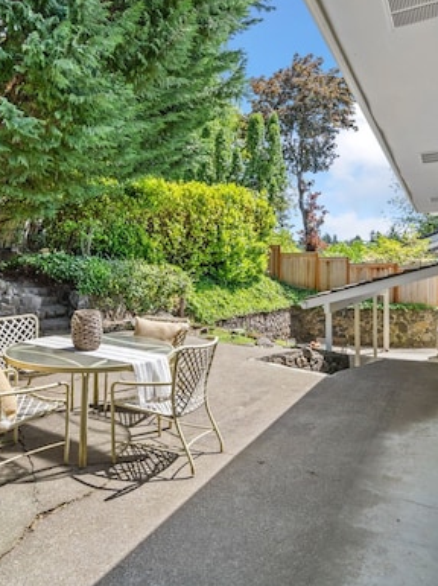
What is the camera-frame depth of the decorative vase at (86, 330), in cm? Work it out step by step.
Edge pixels: (86, 308), (86, 351)
True size across the line of sight ≈ 32.9 cm
Size in the image = 351 − 308 = 43 px
Focal length ≈ 460 px
Depth = focal length × true size ÷ size in the image = 460 × 32.9 ÷ 43 = 352.0 cm
